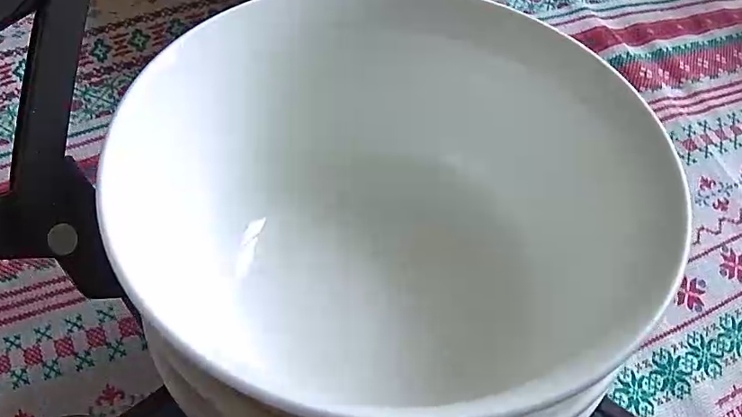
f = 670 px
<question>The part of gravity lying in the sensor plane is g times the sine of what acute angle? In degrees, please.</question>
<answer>35</answer>
